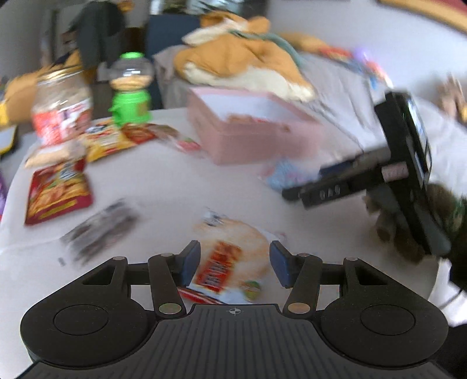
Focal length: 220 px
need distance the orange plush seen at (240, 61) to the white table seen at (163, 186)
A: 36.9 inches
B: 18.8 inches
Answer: A
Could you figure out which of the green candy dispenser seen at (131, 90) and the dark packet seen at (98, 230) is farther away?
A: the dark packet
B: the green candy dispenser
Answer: B
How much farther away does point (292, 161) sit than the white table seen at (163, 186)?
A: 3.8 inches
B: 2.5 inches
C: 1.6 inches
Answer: A
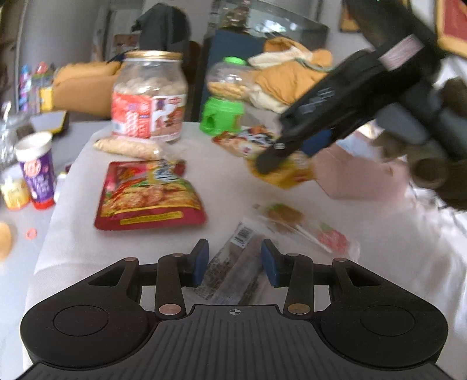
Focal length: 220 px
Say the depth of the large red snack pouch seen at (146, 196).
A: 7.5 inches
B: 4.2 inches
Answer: A
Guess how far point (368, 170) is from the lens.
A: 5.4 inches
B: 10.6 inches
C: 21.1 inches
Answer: B
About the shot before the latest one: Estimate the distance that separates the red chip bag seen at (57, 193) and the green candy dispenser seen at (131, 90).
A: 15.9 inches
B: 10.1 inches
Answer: B
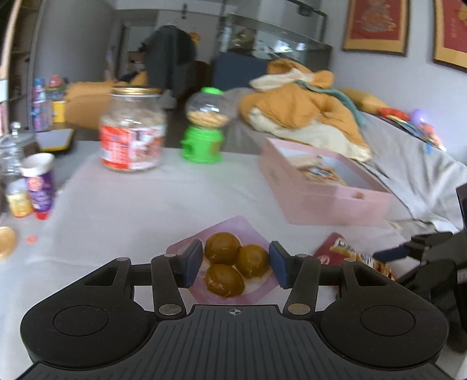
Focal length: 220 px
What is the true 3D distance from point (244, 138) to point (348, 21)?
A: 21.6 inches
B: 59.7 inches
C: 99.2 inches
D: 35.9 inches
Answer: B
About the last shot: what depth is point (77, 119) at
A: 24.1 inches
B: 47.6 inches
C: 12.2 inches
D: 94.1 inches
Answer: B
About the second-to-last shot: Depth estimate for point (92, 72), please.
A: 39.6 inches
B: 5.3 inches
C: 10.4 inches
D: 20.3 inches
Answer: A
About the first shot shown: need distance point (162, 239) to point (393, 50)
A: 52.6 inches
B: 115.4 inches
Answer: A
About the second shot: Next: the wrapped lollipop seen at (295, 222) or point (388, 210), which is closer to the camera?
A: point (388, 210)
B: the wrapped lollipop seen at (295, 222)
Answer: B
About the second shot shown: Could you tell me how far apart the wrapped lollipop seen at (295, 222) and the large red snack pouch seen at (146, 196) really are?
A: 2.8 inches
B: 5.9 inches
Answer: B
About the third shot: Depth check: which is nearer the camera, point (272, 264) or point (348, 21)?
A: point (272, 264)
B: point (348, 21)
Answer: A
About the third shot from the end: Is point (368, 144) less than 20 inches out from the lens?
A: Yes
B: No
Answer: B
